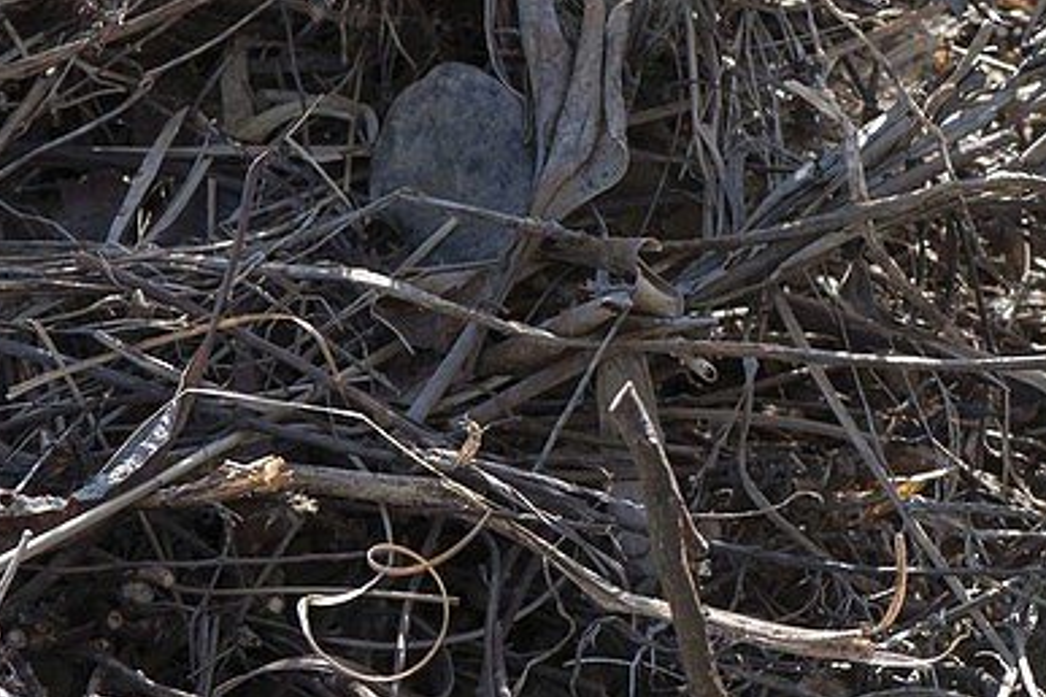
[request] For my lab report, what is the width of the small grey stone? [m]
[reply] approximately 0.05m
